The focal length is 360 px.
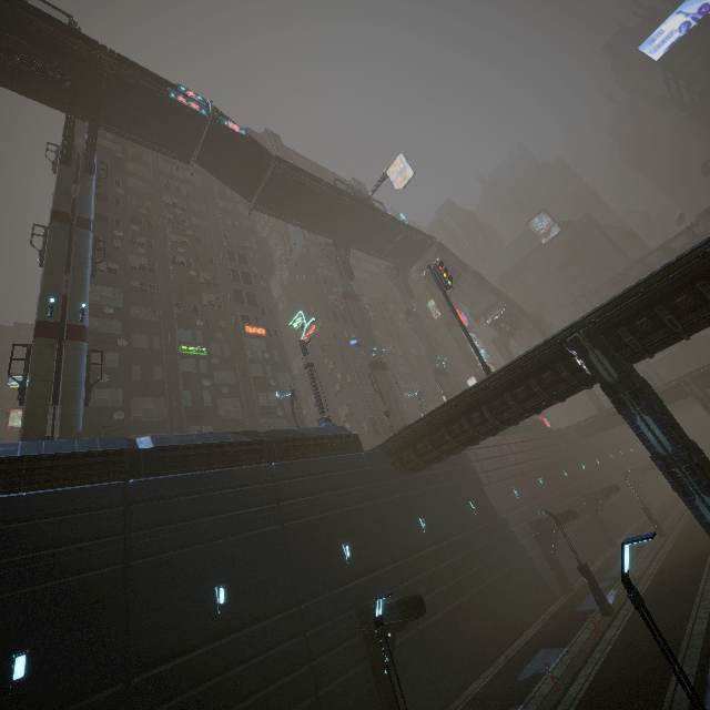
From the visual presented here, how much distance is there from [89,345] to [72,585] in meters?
18.2

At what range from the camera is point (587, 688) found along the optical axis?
44.7ft

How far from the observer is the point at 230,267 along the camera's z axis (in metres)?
37.5

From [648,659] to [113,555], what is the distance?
20.5m

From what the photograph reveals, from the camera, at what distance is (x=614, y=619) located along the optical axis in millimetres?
18656

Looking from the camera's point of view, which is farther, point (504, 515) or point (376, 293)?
point (376, 293)

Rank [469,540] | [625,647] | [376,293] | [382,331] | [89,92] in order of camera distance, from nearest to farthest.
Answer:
[625,647], [469,540], [89,92], [382,331], [376,293]

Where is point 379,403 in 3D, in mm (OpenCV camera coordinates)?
(2850, 5510, 40531)

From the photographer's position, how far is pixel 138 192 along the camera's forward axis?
3812 cm

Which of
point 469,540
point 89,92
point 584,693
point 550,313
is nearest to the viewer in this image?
point 584,693

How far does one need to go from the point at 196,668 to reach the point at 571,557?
2950cm

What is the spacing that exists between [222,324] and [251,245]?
14635 millimetres

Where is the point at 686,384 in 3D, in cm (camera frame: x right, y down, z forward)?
(3580, 318, 3838)

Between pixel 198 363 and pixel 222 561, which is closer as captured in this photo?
pixel 222 561

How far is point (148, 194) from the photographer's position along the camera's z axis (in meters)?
38.9

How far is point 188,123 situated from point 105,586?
33009 millimetres

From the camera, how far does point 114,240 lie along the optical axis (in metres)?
31.2

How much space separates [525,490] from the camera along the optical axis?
3042 cm

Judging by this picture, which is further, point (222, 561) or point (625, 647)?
point (625, 647)

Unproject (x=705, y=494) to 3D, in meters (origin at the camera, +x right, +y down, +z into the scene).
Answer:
(11.88, 4.72, 12.05)

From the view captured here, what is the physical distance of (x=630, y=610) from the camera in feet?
62.1

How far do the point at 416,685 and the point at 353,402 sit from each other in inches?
1017

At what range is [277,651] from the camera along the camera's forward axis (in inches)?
518
